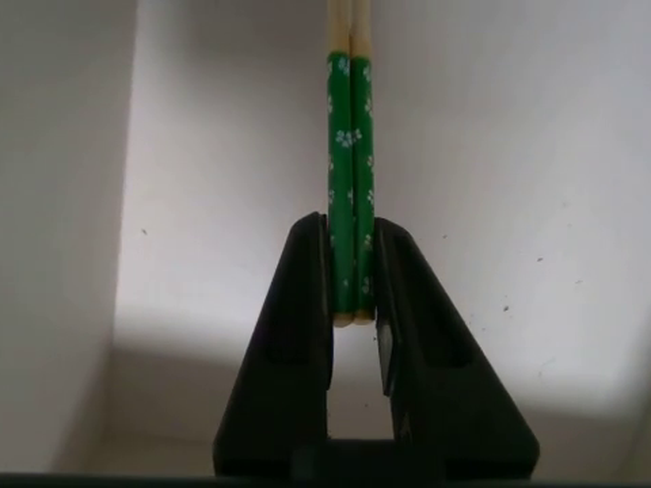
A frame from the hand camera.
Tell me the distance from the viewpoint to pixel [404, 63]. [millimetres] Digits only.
211
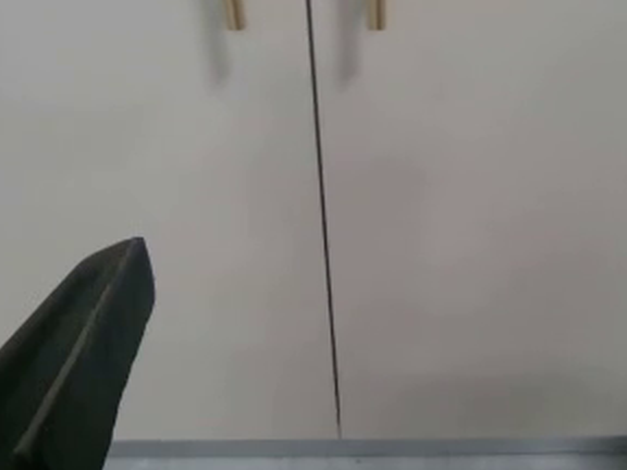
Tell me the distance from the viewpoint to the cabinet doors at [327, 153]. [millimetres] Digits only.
515
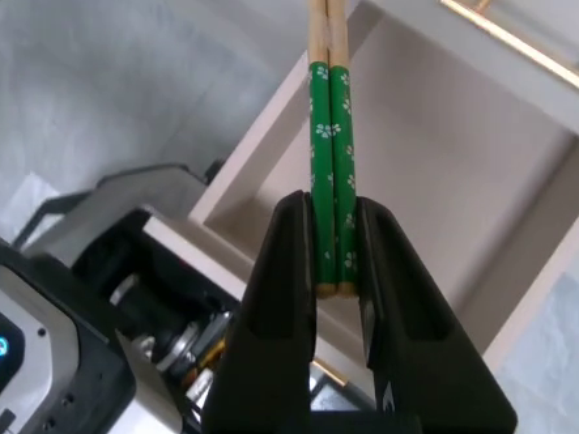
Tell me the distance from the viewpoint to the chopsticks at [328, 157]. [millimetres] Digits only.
136
